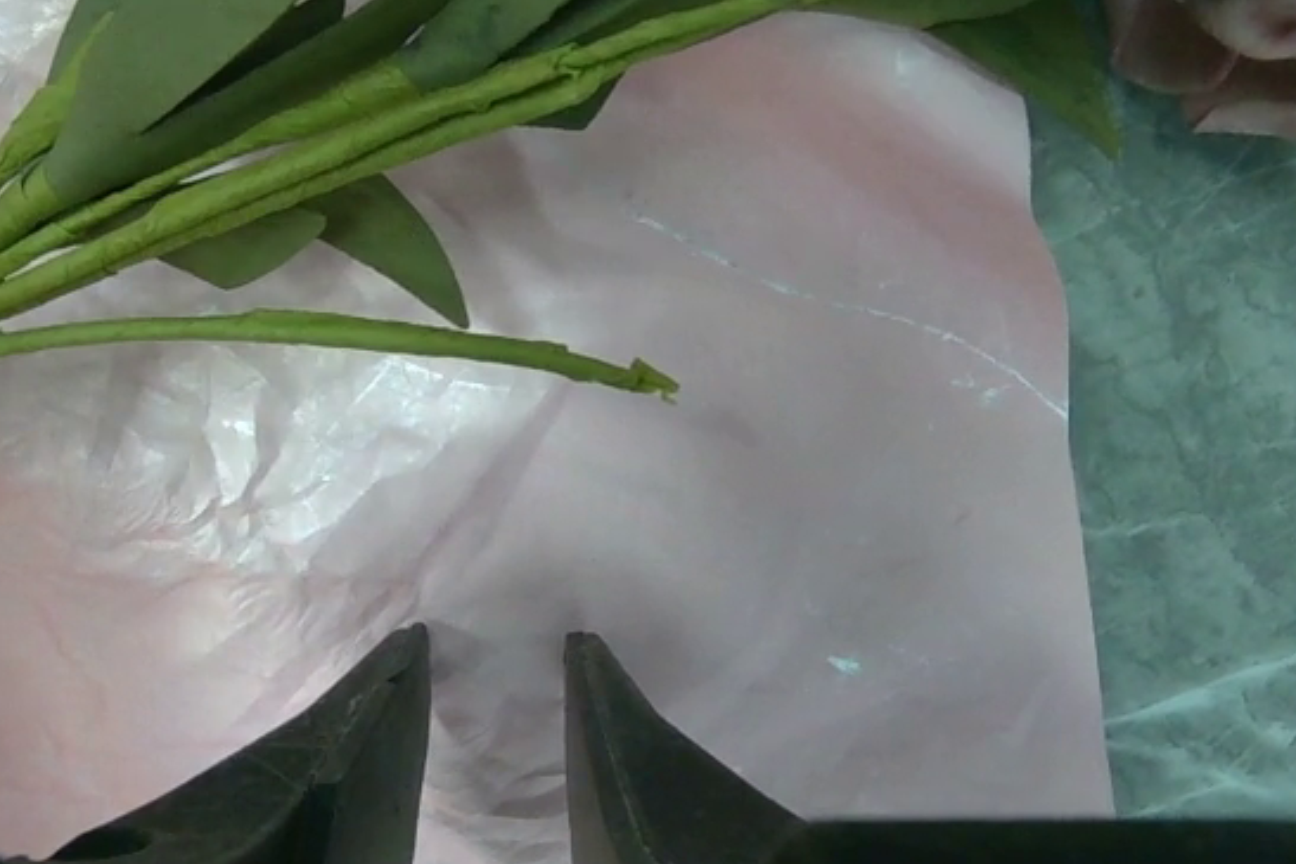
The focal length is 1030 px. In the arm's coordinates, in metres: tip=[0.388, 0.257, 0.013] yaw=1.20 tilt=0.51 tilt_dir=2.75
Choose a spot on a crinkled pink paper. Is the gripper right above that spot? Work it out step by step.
Crinkled pink paper: at (48, 578)
Spot straight below the gripper: (491, 644)
Offset right in the picture: about -0.063 m
Offset up in the picture: about 0.011 m
Picture right, in the arm's axes = (cos(yaw), sin(yaw)) = (cos(1.20), sin(1.20)) = (0.362, 0.932)
Picture up, in the arm's axes = (-sin(yaw), cos(yaw)) = (-0.932, 0.362)
Move = offset right * picture right + offset up * picture up = -0.063 * (0.362, 0.932) + 0.011 * (-0.932, 0.362) = (-0.033, -0.055) m
Target = tip + move = (0.388, 0.257) + (-0.033, -0.055) = (0.355, 0.202) m
Distance to move = sqrt((-0.033)^2 + (-0.055)^2) = 0.064 m
Lined up (within 0.02 m)? 0.064 >= 0.02, so no
